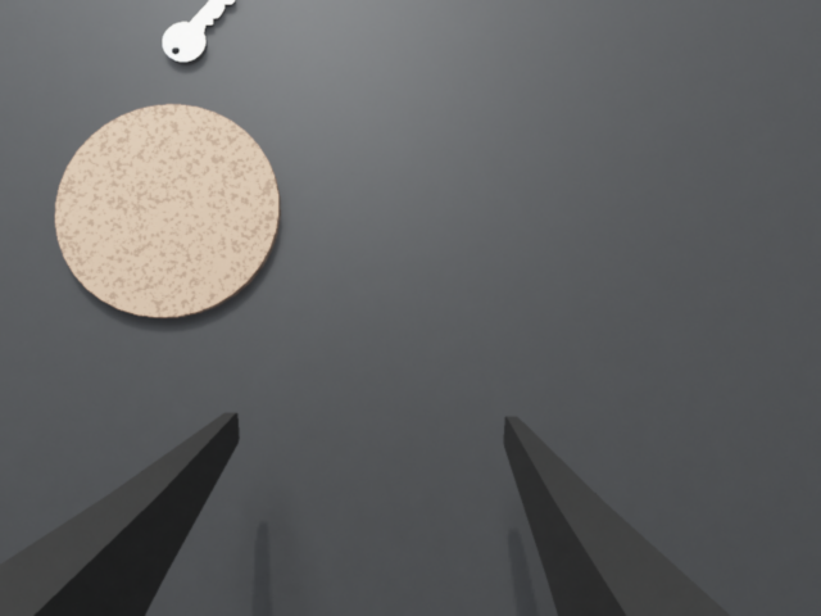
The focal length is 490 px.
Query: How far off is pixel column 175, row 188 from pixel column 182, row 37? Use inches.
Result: ~2.7 inches
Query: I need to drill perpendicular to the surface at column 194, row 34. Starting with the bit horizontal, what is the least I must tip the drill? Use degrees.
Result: ~88°
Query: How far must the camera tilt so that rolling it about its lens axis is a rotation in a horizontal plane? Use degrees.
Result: ~7°
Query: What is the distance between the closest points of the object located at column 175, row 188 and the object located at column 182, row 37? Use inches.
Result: ~0.8 inches
